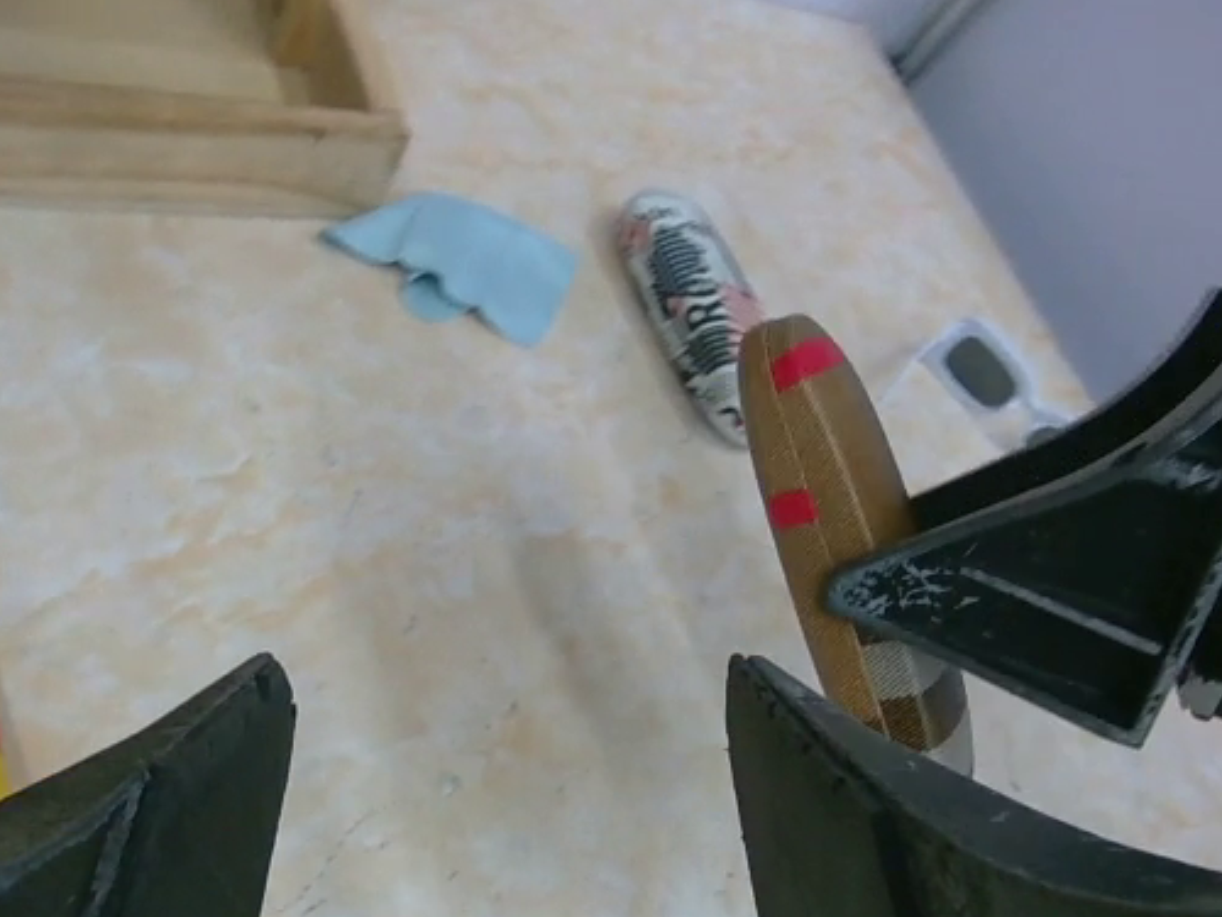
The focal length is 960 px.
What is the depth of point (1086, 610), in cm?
22.6
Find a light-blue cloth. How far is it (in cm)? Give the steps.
Pixel: (468, 257)
Edges: (358, 217), (557, 310)
Apparent span = √((557 − 358)² + (310 − 217)²) = 220 px
True span ≈ 11.1 cm
Distance from the camera = focal length × true span ÷ apparent span = 960 × 11.1 ÷ 220 = 48.4 cm
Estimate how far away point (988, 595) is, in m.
0.24
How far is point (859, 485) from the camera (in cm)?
25.6
